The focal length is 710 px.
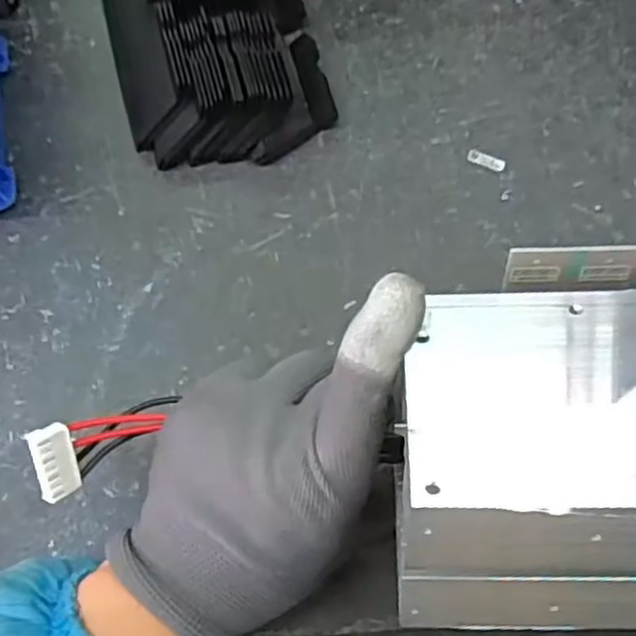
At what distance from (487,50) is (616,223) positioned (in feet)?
0.359

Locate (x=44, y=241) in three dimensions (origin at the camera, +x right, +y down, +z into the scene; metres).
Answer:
(-0.138, -0.035, 0.367)

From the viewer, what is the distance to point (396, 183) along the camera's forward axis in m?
0.366

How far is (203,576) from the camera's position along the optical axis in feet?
0.794

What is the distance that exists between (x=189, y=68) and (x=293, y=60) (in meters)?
0.054

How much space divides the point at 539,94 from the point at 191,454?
254 millimetres

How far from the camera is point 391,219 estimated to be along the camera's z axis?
36.0 cm

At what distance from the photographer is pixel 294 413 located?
24.7 centimetres

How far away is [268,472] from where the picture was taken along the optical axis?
0.774 feet

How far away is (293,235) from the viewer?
1.188 ft

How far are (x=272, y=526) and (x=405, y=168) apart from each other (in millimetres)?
204

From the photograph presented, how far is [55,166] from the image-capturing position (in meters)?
0.377

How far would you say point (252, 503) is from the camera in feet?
0.782

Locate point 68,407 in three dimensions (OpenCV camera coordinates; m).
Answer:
(-0.121, 0.045, 0.339)

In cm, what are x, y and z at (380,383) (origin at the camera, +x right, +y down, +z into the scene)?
(2.0, 2.2, 22.5)

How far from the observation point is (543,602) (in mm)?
242
